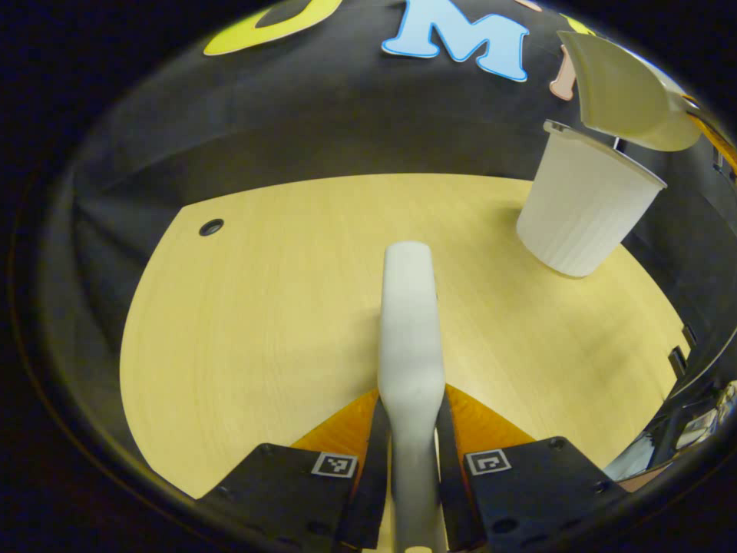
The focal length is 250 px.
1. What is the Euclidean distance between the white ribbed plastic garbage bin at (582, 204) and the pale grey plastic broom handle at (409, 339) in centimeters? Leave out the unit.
32
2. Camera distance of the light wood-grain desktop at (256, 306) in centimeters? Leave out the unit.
27
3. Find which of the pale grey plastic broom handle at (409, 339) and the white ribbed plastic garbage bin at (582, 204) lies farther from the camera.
white ribbed plastic garbage bin
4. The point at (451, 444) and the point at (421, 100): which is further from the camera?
point at (421, 100)
